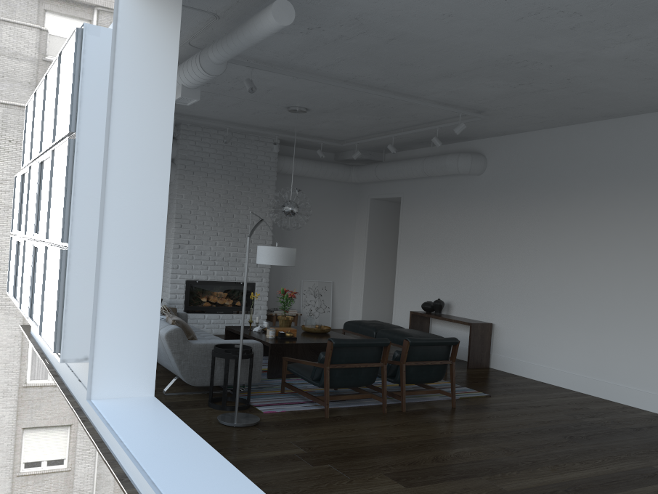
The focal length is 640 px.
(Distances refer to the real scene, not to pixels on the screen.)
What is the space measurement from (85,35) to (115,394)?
2.52 m

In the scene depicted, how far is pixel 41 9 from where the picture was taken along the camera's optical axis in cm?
1453

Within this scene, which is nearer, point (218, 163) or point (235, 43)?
point (235, 43)

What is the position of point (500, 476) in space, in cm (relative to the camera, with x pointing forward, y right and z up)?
(445, 118, -159)

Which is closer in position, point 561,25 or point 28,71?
point 561,25

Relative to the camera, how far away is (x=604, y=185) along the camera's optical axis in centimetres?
754

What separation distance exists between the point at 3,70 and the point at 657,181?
13.3m

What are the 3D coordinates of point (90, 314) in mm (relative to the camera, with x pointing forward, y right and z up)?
(4541, -1686, -475)

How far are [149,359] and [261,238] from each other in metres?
6.93

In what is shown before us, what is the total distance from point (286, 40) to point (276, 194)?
286 cm

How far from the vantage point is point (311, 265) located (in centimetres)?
1166

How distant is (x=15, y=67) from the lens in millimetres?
14316

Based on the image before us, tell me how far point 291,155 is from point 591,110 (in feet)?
18.1

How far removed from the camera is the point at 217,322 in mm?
10154

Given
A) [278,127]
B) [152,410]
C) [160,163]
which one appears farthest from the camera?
[278,127]

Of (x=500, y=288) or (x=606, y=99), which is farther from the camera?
(x=500, y=288)

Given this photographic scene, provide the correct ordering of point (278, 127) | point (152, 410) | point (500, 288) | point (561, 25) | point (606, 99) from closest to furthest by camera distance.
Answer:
point (152, 410) < point (561, 25) < point (606, 99) < point (500, 288) < point (278, 127)

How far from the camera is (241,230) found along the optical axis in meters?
10.3

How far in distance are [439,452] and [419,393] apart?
1.56 m

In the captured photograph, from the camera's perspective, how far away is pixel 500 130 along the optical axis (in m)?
8.63

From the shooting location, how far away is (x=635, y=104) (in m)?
6.77

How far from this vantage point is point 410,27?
4.96m

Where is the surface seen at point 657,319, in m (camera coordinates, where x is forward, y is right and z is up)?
(6.88, 3.50, -0.77)
